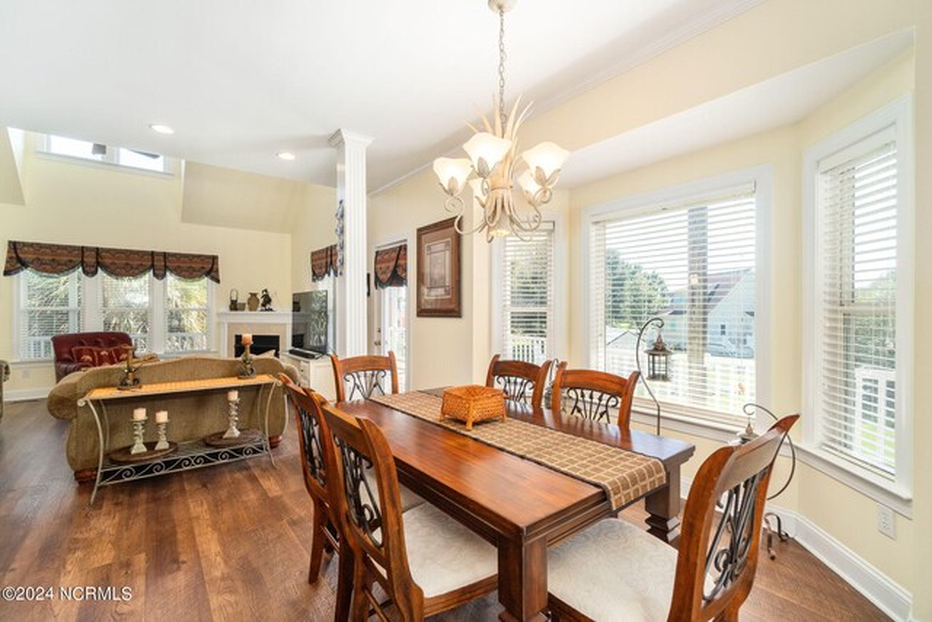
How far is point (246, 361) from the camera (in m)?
3.533
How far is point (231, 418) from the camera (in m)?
3.512
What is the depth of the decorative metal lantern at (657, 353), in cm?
280.2
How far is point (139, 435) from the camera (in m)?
3.098
